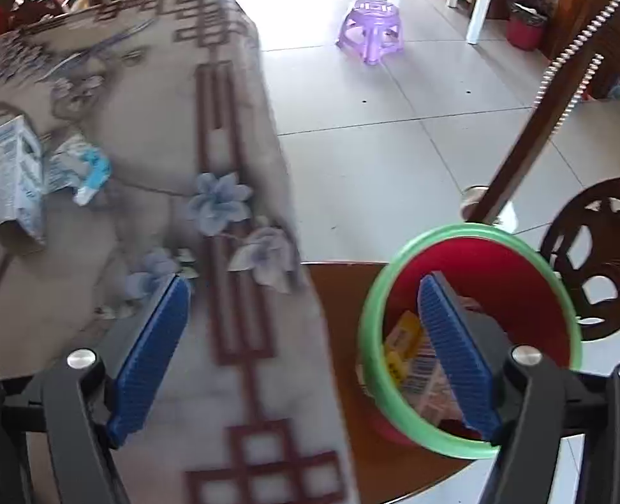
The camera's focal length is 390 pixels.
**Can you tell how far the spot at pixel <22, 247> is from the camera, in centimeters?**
28.5 cm

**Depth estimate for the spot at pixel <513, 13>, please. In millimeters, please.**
1633 mm

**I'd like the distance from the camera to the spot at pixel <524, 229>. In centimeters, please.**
117.4 cm

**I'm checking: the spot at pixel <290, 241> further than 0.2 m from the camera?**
yes

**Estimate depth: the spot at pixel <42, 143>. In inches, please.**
13.7 in

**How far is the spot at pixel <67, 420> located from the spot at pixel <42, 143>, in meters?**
0.409 m

